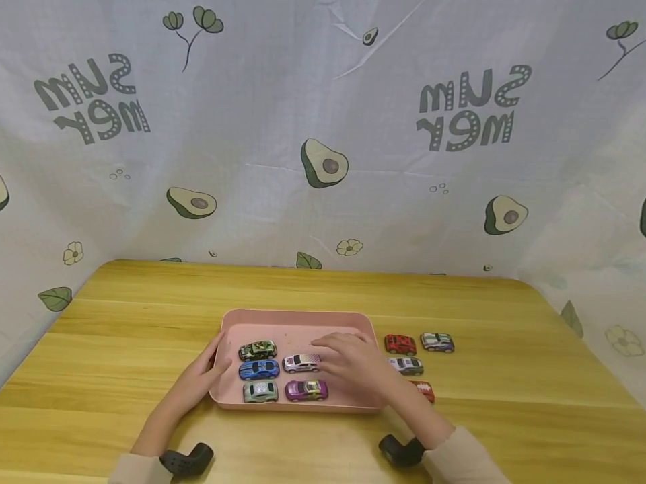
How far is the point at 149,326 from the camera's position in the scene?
54.6 centimetres

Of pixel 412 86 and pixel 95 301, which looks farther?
pixel 95 301

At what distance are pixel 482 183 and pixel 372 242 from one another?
23.1cm

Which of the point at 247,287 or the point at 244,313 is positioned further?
the point at 247,287

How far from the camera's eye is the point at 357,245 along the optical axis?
0.70 m

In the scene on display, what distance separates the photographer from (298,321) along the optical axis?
590mm

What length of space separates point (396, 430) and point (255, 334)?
27.0 centimetres

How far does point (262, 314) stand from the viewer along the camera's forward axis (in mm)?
585

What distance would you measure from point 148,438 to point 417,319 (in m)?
0.49

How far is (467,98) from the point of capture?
1.700 feet

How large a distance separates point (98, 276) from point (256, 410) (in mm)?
476

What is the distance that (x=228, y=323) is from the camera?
566 millimetres

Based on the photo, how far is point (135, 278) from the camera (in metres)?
0.64

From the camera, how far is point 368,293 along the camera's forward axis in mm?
679

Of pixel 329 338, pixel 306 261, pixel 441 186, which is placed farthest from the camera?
pixel 306 261

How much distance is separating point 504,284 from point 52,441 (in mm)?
869

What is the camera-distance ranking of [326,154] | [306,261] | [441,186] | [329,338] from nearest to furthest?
[329,338] < [326,154] < [441,186] < [306,261]

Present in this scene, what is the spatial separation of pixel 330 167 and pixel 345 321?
1.027 feet

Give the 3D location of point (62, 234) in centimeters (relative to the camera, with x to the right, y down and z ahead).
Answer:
(-48.7, -1.6, 52.4)

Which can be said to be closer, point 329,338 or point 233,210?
point 329,338

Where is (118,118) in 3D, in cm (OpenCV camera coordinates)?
(-34.7, -23.4, 48.9)

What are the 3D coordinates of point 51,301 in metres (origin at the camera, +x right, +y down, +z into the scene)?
(-0.507, 0.124, 0.521)

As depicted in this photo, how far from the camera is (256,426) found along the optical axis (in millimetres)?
439
